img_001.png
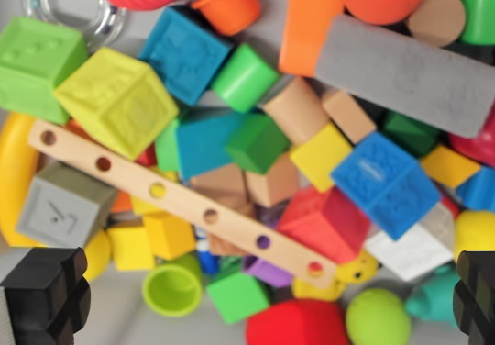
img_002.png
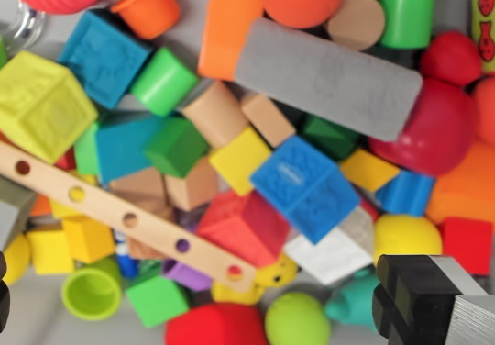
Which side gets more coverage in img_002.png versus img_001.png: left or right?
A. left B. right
B
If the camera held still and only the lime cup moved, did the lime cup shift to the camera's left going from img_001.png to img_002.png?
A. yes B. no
A
